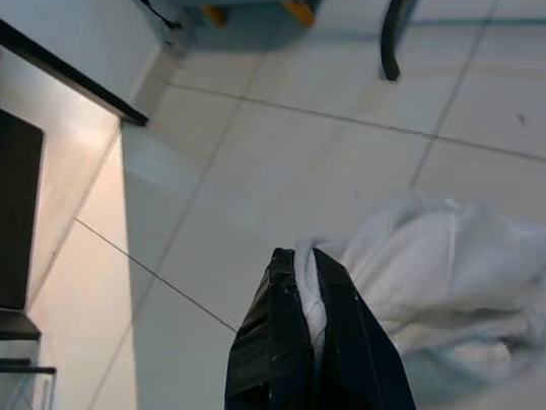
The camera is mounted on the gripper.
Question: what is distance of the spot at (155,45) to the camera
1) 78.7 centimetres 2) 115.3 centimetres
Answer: 2

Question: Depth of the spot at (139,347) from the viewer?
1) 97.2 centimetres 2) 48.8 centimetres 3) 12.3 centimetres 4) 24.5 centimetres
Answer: 1

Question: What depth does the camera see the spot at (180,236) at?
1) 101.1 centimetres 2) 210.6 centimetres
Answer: 1

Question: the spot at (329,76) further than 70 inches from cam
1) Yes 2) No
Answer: 2

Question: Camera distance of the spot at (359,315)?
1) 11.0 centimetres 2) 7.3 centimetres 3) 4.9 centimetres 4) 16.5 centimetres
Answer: 2

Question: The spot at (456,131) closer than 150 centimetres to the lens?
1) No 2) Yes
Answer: 2

